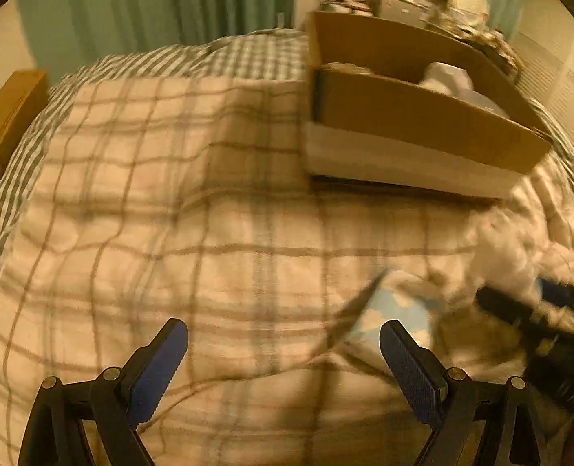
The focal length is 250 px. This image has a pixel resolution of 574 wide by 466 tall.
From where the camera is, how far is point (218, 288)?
0.15 m

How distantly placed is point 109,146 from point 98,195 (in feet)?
0.20

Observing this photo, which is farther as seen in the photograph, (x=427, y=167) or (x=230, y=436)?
(x=427, y=167)

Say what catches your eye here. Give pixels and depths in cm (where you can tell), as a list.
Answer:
- checked blanket (210, 226): 17.6 cm
- brown box (3, 116)
- bunny (504, 254)
- cardboard box (415, 108): 12.1 cm

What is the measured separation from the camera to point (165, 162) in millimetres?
211

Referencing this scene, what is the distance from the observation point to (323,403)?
0.11 m

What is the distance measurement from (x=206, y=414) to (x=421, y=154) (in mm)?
213

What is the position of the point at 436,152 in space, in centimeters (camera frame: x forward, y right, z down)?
(14.6, 10.4, -5.8)

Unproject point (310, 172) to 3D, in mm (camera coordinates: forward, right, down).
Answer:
(193, 18, -47)

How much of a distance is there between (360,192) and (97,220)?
0.23m

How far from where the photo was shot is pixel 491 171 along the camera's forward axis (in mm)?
149

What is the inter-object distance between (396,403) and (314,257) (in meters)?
0.11

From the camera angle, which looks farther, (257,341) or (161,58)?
(161,58)

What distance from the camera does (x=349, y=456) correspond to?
0.257 feet

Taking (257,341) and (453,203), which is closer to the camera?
(257,341)

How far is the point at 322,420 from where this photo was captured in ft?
0.34

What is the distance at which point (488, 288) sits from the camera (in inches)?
4.38

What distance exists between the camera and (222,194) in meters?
0.19
